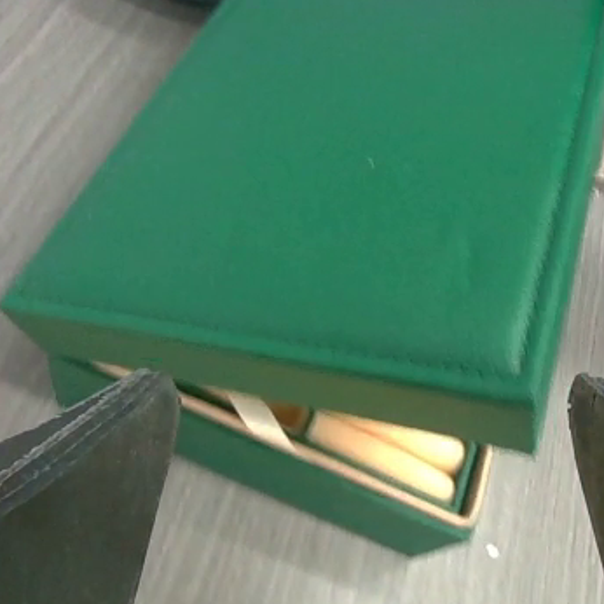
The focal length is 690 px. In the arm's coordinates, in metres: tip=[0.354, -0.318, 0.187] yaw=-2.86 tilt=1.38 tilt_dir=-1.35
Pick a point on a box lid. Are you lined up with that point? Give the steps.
Box lid: at (334, 222)
Spot straight below the gripper: (255, 529)
Error right in the image ≈ -0.001 m
Error up in the image ≈ 0.069 m
Image right, in the arm's axes = (cos(yaw), sin(yaw)) = (cos(-2.86), sin(-2.86)) = (-0.961, -0.278)
Image up, in the arm's axes = (-sin(yaw), cos(yaw)) = (0.278, -0.961)
Move = error right × image right + error up × image up = -0.001 × (-0.961, -0.278) + 0.069 × (0.278, -0.961) = (0.020, -0.066) m
New position = tip + move = (0.354, -0.318) + (0.020, -0.066) = (0.374, -0.384) m
Length of the move = √(0.020² + (-0.066)²) = 0.069 m
Lined up (within 0.02 m)? 0.069 ≥ 0.02, so no
